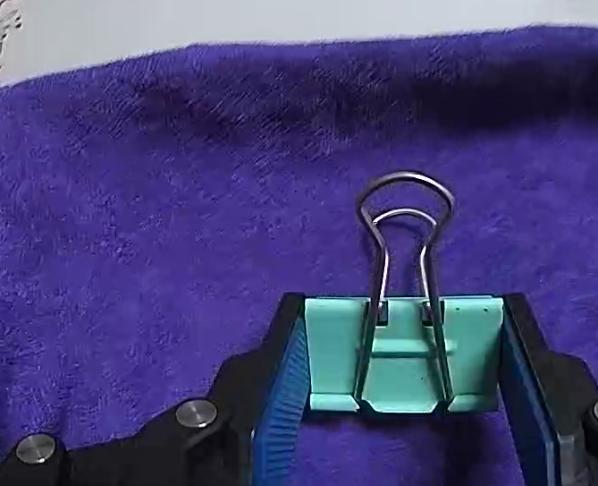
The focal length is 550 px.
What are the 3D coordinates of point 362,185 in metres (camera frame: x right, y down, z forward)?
(0.017, -0.016, 0.151)

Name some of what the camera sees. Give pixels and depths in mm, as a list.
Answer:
- purple fleece towel [376,130]: 149 mm
- mint-green metal binder clip [403,358]: 112 mm

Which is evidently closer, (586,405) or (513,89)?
(586,405)

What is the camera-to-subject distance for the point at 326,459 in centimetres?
12.2

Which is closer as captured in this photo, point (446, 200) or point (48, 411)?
point (48, 411)

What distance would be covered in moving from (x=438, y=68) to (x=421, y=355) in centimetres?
7.6

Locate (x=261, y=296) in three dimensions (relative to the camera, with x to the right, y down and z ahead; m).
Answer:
(-0.010, 0.014, 0.140)

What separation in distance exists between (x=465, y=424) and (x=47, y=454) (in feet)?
0.303

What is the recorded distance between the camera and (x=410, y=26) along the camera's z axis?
0.190 meters

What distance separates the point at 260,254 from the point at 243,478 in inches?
3.08

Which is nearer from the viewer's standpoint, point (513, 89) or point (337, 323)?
point (337, 323)

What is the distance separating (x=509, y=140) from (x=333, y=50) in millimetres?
60

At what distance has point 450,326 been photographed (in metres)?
0.108

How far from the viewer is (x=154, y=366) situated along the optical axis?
133 mm

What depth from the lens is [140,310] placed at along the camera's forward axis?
138 mm

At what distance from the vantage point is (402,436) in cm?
12.3

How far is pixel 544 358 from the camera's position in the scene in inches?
3.41

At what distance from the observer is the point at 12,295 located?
0.398ft
